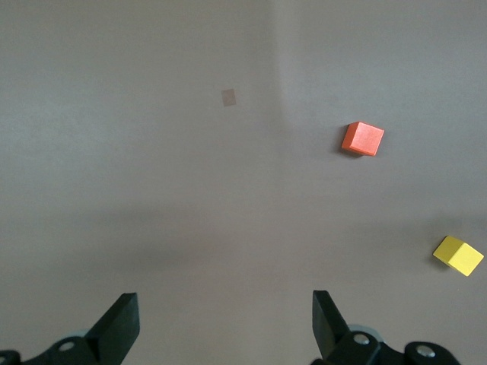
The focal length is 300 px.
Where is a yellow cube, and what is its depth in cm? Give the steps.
Location: (458, 254)
Edges: (450, 266), (466, 243)
Span in pixels = √((466 - 450)² + (266 - 243)²) = 28 px
Physical span ≈ 5.2 cm
Distance = focal length × physical span / span in pixels = 300 × 5.2 / 28 = 55.7 cm
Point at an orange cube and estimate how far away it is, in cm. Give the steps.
Location: (364, 138)
Edges: (345, 133), (379, 145)
Span in pixels = √((379 - 345)² + (145 - 133)²) = 36 px
Physical span ≈ 6.2 cm
Distance = focal length × physical span / span in pixels = 300 × 6.2 / 36 = 51.7 cm
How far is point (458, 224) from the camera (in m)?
0.58
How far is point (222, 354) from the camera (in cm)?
61.7
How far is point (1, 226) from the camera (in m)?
0.58
